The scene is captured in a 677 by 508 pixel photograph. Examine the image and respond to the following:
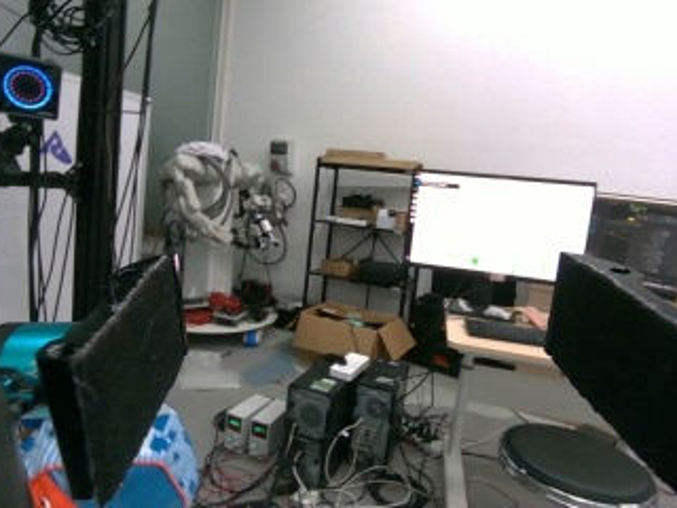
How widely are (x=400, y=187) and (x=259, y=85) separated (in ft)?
4.677

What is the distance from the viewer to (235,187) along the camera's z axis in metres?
3.198

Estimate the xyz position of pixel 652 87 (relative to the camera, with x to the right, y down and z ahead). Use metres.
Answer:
(1.781, -0.944, 2.678)

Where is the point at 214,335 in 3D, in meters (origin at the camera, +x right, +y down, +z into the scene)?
(-0.837, 0.549, 3.067)

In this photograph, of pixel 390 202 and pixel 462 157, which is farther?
pixel 390 202

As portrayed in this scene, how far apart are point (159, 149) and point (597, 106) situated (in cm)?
287.0

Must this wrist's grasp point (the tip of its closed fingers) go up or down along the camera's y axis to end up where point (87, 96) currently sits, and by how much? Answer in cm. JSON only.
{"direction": "up", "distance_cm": 43.6}

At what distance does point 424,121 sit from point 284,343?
5.887 ft

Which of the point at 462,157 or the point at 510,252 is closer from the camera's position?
the point at 510,252

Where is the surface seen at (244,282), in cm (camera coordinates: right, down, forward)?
(-72.8, 22.0, 351.9)

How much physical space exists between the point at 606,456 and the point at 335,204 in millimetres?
2626

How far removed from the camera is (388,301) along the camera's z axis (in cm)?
337.0

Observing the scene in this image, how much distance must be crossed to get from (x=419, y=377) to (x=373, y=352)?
0.414m

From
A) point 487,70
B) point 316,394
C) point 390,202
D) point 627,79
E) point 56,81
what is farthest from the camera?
point 390,202

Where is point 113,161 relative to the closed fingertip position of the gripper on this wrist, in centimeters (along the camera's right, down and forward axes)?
(-64.2, -26.7, 115.8)

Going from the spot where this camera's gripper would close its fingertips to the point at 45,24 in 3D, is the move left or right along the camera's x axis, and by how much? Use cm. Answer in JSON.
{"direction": "left", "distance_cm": 70.6}

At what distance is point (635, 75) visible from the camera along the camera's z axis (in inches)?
106.41

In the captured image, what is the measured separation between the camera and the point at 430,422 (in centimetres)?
211.9

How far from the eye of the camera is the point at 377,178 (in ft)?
11.118

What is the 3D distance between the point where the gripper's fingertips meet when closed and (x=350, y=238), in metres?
3.421

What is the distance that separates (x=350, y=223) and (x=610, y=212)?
173.0cm

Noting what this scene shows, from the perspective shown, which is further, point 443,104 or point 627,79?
point 443,104

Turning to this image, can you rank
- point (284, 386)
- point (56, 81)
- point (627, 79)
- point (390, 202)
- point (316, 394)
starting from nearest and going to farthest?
1. point (56, 81)
2. point (316, 394)
3. point (284, 386)
4. point (627, 79)
5. point (390, 202)

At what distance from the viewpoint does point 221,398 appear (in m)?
2.215

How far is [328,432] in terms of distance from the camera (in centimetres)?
161.1

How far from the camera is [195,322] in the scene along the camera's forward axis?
9.421 feet

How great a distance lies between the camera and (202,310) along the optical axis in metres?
2.965
